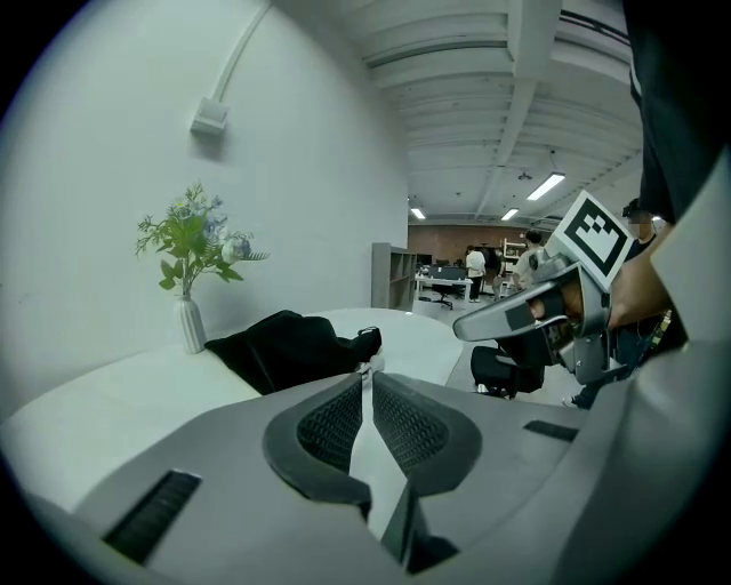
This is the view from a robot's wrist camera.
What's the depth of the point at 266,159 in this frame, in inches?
Maybe 17.6 inches.
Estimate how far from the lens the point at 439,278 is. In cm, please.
Close to 370.9 centimetres.
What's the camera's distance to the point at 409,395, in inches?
2.9 inches or so.
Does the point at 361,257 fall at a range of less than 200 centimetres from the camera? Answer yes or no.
yes
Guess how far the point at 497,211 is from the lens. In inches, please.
Looks like 161.8 inches.
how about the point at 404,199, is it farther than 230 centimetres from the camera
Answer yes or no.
no
